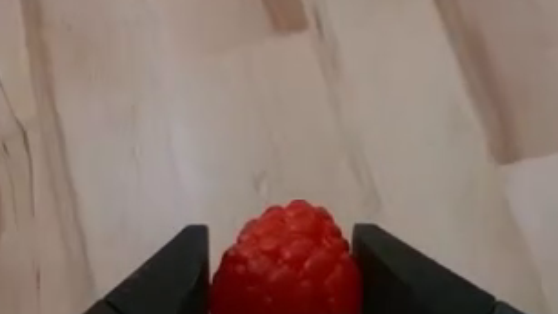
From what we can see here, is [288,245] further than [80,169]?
No

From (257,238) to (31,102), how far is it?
0.102 meters

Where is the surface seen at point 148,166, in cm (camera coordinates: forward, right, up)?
(16.9, -3.8, -0.3)

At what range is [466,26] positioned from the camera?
19.7cm

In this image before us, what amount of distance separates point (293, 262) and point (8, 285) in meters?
0.096

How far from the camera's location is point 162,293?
76 millimetres

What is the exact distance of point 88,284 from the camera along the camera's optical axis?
15.7 cm

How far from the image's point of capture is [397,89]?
187 mm

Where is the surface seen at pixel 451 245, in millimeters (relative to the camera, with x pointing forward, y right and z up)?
(174, 49, -26)

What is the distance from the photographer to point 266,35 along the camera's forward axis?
0.187 meters

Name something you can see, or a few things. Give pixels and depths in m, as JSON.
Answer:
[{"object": "small red raspberry", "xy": [284, 273], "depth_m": 0.096}]

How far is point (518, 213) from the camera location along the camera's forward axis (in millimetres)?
179

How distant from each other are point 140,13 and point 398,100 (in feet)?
0.281

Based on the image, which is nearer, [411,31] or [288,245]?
[288,245]

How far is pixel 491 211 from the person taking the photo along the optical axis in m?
0.178

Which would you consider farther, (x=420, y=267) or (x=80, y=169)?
(x=80, y=169)

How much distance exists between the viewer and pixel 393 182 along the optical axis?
17.7 centimetres

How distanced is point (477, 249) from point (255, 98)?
78 mm
